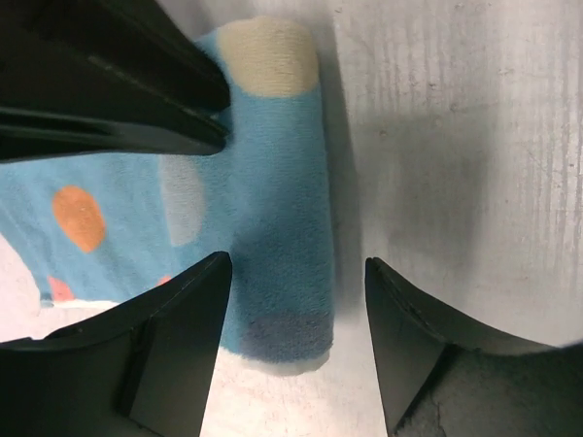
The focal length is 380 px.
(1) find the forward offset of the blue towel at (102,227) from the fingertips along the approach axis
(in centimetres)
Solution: 5.8 cm
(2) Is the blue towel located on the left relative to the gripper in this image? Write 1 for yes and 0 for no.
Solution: 1
